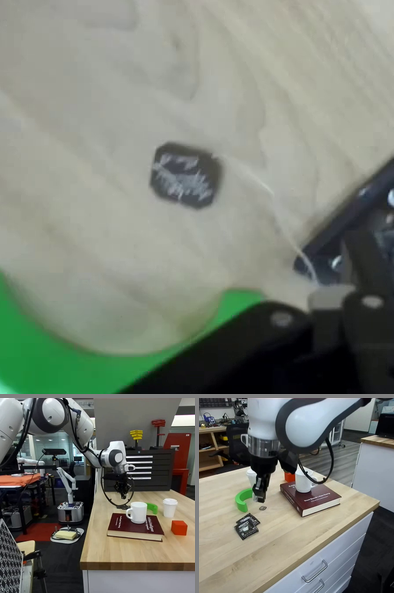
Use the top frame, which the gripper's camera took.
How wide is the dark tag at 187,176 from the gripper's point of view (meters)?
0.03

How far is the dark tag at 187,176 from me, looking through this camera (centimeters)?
26

